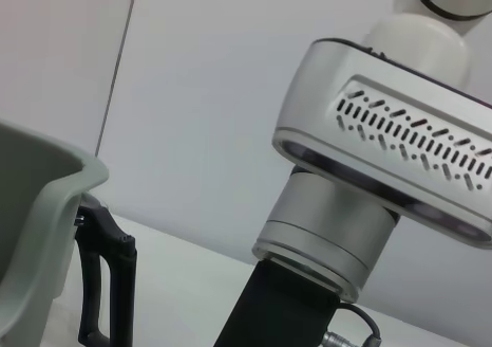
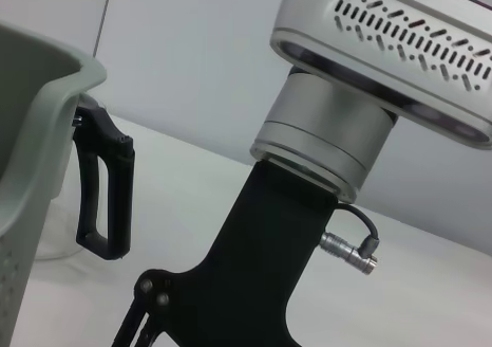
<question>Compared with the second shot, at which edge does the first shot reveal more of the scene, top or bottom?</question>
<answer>top</answer>
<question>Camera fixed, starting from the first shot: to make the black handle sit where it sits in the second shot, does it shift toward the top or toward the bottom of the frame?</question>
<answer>toward the top</answer>
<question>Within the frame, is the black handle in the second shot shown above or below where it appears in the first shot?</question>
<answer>above</answer>
